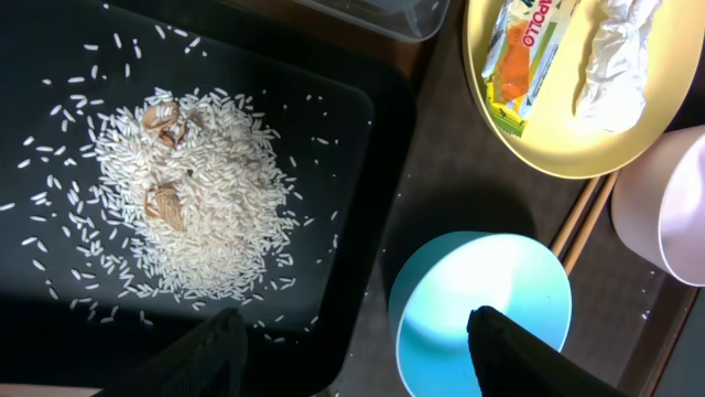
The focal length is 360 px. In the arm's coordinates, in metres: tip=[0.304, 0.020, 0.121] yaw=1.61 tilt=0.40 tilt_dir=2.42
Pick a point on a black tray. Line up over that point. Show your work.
Black tray: pixel (67, 352)
Going straight down, the gripper lands at: (294, 219)
Offset right in the image: about -0.117 m
Offset up in the image: about -0.059 m
Image right, in the arm's axes = (cos(yaw), sin(yaw)) = (cos(1.61), sin(1.61)) = (-0.039, 0.999)
Image up, in the arm's axes = (-sin(yaw), cos(yaw)) = (-0.999, -0.039)
Move = offset right * image right + offset up * image up = -0.117 * (-0.039, 0.999) + (-0.059) * (-0.999, -0.039) = (0.064, -0.115) m
Target = tip + move = (0.304, 0.020) + (0.064, -0.115) = (0.368, -0.095) m
Distance to move = sqrt(0.064^2 + (-0.115)^2) = 0.132 m
Lined up already (within 0.02 m)? 0.132 >= 0.02, so no
